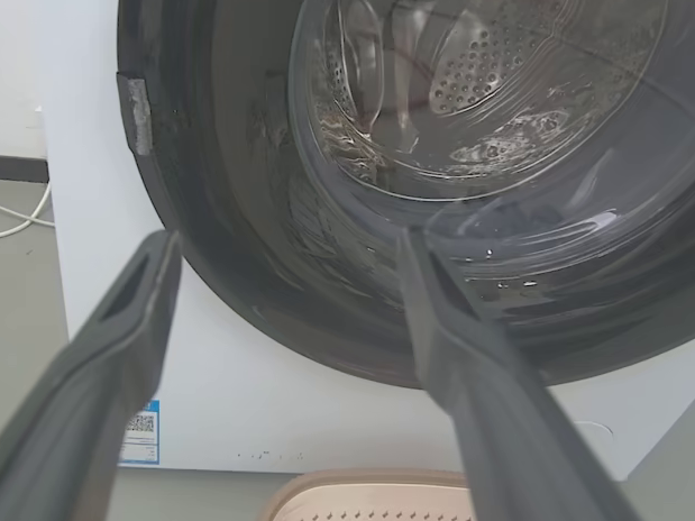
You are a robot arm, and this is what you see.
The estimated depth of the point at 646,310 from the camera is 447 millimeters.
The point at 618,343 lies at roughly 459 millimeters from the camera.
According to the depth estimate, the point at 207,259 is 376 millimeters from the camera.
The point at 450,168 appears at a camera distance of 451 millimeters.
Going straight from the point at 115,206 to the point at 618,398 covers 508 millimeters.
